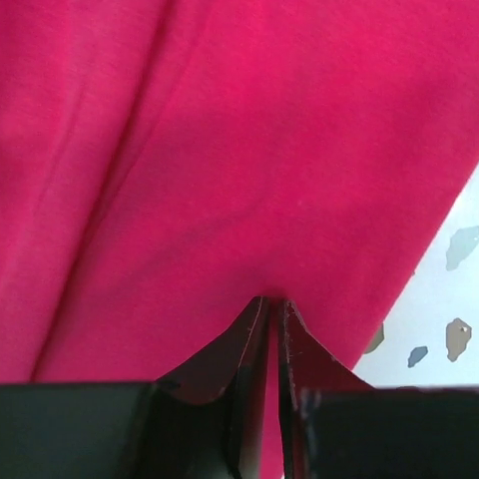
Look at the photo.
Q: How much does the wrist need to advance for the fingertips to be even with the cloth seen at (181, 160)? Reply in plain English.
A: I'd say 3.1 centimetres.
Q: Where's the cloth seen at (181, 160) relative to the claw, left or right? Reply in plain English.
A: The answer is left.
